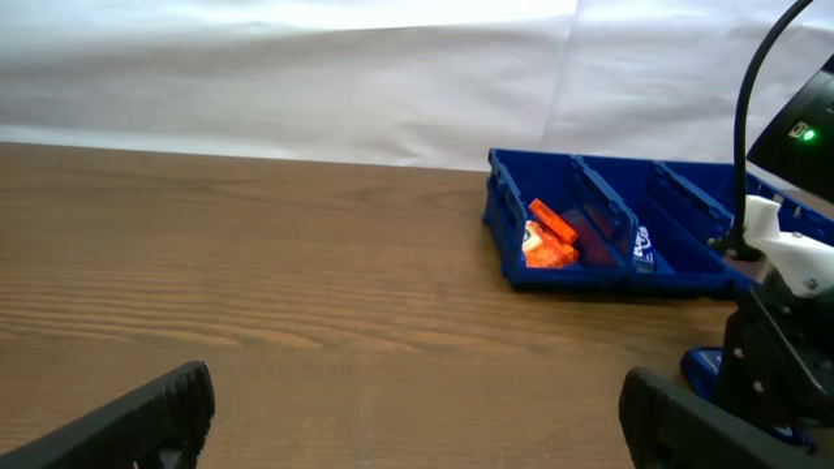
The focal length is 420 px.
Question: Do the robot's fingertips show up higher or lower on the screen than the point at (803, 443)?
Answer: Higher.

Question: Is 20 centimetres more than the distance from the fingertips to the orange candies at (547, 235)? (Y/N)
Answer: N.

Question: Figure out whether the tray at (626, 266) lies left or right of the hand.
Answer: Right.

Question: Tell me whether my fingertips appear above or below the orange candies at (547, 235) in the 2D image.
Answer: Below.

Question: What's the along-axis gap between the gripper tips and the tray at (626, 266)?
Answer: 9.9 inches.

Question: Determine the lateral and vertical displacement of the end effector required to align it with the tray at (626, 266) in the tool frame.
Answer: Right by 6.7 inches, down by 4.4 inches.

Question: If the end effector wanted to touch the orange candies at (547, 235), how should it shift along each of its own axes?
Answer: Right by 4.7 inches, down by 4.5 inches, forward by 12.4 inches.

